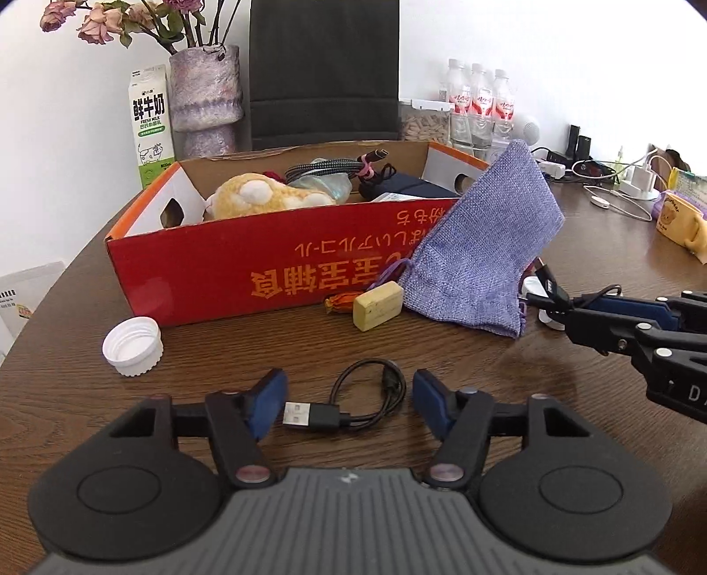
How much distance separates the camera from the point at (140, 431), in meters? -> Somewhere near 0.076 meters.
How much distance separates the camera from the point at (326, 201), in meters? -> Somewhere near 0.257 meters.
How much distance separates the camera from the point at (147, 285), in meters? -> Somewhere near 0.181 meters.
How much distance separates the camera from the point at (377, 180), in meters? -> Somewhere near 0.355 meters.
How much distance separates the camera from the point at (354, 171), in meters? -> Somewhere near 0.334 meters.
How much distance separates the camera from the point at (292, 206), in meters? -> Somewhere near 0.252 meters.
